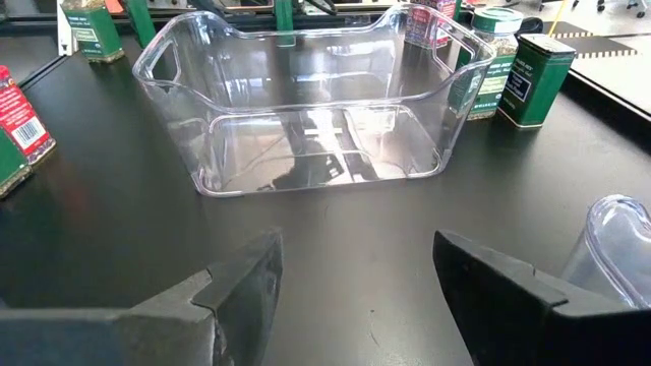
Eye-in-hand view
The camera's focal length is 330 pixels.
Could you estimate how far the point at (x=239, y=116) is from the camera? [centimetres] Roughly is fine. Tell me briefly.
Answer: Around 23 cm.
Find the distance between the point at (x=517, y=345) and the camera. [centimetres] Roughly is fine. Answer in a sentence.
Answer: I'd estimate 7 cm.
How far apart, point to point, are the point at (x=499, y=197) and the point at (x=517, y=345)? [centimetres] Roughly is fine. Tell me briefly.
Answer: 25 cm or so.
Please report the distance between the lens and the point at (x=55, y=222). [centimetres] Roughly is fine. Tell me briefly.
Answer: 27 cm or so.
